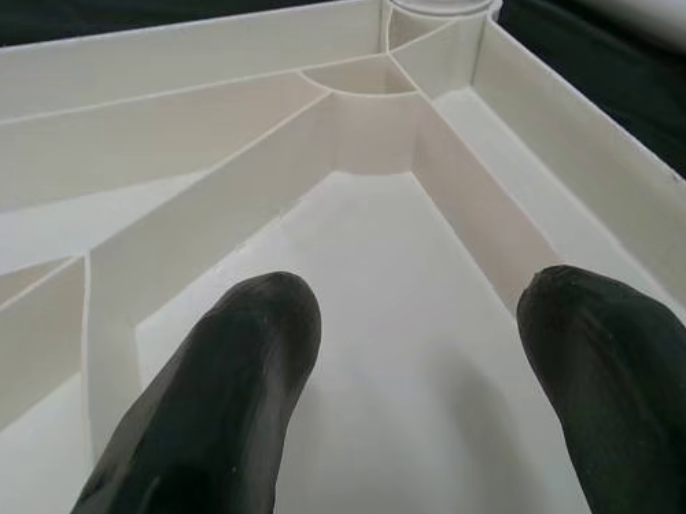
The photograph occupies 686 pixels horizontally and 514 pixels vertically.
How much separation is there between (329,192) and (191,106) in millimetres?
55

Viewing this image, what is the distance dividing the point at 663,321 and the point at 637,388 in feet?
0.037

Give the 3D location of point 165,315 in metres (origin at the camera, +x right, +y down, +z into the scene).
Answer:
(-0.050, 0.017, 0.160)

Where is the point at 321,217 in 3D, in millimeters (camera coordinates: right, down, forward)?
(-7, -14, 191)

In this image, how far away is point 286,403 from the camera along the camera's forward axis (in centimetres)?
8.1

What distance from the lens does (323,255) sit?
17.7cm

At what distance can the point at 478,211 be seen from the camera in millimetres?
171

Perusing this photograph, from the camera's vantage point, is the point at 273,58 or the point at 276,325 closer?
the point at 276,325

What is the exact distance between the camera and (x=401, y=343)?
0.484 feet

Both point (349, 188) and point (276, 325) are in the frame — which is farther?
point (349, 188)

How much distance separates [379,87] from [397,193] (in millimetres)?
44

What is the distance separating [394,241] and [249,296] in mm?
100

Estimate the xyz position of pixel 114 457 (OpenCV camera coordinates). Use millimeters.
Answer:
(-25, 22, 61)

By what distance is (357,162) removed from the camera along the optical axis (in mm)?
205

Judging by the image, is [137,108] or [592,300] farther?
[137,108]

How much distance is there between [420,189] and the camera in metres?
0.199

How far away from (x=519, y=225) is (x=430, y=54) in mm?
100

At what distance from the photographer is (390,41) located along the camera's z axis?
23.8 centimetres

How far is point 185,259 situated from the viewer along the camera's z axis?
0.167 m

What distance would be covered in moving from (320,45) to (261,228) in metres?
0.087

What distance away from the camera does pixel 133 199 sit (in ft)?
0.615
